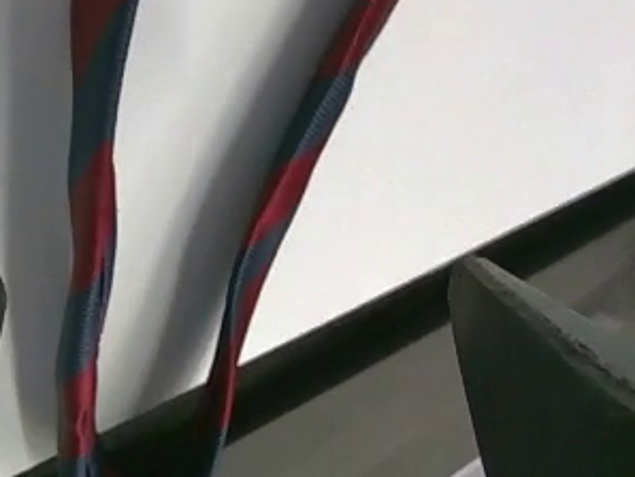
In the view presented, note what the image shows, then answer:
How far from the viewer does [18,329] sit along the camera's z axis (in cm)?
21.9

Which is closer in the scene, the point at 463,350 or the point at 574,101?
the point at 463,350

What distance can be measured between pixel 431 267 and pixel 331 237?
0.068m

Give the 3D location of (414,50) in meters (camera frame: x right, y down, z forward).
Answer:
(0.030, -0.061, 0.267)

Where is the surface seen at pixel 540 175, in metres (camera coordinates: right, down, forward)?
(0.093, -0.027, 0.361)

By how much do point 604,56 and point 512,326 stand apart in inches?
10.10

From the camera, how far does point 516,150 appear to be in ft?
1.110

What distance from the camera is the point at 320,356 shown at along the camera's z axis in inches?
12.85

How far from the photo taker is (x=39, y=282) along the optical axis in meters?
0.216

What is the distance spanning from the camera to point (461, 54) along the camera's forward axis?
284 mm

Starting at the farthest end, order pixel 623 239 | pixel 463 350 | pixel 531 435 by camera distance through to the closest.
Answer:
pixel 623 239 > pixel 463 350 > pixel 531 435

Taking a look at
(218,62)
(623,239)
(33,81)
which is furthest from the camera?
(623,239)

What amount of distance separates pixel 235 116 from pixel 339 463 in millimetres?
192

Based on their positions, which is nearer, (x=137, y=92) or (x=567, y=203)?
(x=137, y=92)

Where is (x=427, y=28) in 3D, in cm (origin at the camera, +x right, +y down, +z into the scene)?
(3.4, -6.7, 26.6)

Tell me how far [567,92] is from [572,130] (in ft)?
0.078

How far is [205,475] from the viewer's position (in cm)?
26.6

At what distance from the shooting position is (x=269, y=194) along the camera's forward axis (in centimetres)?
23.5

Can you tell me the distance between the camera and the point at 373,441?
1.242 ft

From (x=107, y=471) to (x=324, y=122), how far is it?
0.421ft

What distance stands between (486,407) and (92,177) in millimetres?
108

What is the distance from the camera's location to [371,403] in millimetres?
360

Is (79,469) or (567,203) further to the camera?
(567,203)
